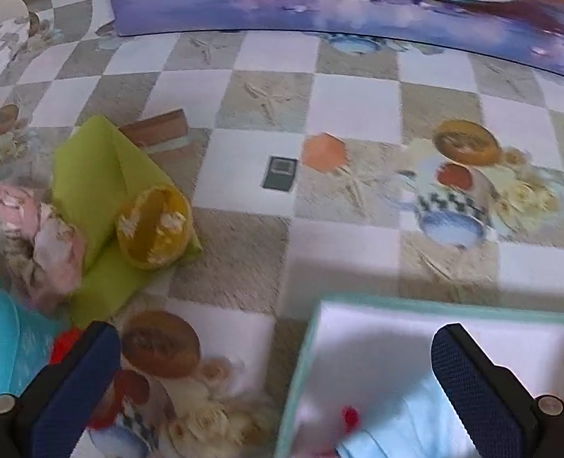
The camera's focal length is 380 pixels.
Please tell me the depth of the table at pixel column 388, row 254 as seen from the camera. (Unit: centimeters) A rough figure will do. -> 21 cm.
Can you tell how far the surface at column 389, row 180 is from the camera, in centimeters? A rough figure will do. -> 23 cm.
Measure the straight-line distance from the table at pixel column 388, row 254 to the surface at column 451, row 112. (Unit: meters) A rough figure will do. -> 0.12 m.
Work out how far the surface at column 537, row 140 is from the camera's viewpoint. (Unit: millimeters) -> 233 mm.
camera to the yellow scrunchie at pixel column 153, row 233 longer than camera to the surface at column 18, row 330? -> Yep.
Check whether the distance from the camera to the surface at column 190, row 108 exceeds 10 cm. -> Yep.
